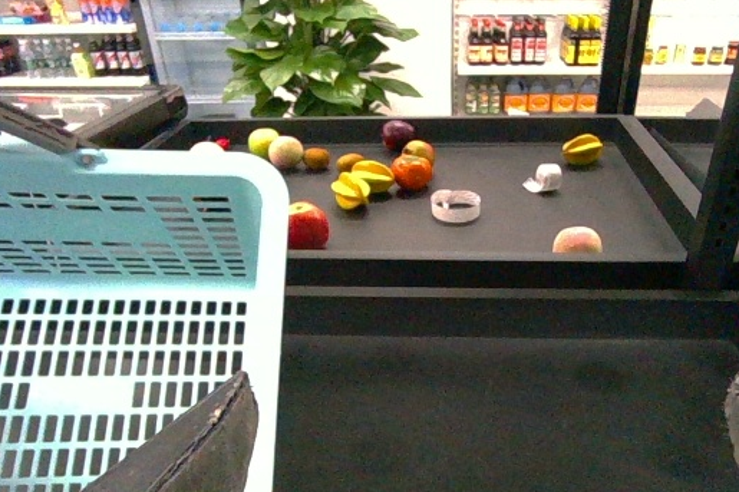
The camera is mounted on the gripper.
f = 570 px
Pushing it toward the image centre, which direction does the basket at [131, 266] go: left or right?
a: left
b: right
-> b: right
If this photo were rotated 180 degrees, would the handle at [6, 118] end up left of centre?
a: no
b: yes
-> a: no
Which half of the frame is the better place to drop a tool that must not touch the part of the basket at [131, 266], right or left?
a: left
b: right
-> b: right
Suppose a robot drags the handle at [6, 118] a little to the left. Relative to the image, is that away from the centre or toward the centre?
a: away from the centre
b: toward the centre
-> a: away from the centre
